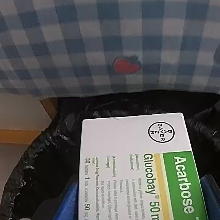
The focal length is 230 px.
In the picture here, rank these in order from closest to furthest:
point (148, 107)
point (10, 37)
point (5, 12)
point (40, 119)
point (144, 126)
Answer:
point (144, 126), point (5, 12), point (10, 37), point (148, 107), point (40, 119)

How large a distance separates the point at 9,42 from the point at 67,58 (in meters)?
0.053

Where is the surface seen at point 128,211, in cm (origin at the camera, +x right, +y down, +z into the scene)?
(0.7, 4.6, 9.6)

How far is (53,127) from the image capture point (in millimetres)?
262

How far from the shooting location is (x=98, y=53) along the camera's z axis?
18.0cm

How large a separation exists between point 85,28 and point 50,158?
167 mm

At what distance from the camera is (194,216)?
0.296 ft

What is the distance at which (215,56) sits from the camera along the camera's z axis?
166 mm

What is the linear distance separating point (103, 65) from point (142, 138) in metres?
0.089

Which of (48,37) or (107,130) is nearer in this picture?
(107,130)

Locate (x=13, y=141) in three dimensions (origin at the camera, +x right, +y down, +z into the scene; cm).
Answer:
(-17.9, 5.4, 39.2)

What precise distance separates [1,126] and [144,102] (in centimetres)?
27.5

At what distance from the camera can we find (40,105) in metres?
0.321

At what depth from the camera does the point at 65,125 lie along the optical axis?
0.850ft

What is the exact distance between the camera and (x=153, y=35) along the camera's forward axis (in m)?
0.159

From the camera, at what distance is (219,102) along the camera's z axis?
11.85 inches

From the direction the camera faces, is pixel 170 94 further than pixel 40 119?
No

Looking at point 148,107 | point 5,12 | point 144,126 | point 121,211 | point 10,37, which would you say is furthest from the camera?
point 148,107

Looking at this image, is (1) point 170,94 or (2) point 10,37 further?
(1) point 170,94

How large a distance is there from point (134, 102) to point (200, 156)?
10.0 cm

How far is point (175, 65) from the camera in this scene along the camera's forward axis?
182 millimetres

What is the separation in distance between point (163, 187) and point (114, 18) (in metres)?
0.114

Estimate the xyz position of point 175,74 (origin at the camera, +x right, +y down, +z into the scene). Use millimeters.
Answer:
(57, -32, 192)
